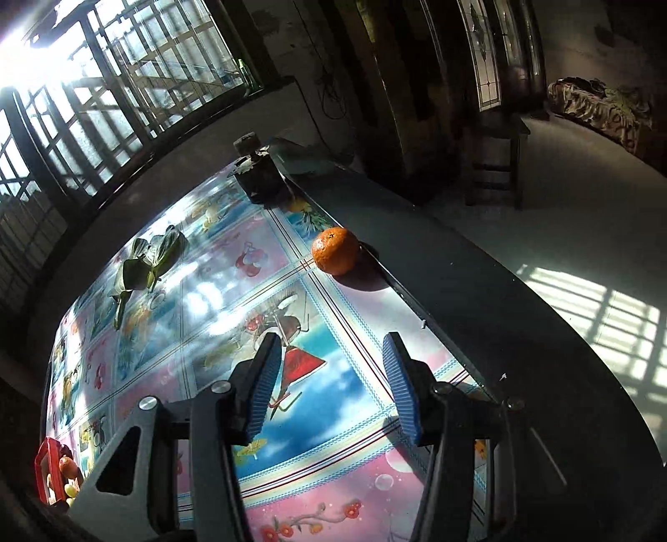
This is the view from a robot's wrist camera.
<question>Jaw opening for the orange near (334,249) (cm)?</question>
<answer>3.6 cm</answer>
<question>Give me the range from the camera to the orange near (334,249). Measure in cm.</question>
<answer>18.7 cm</answer>
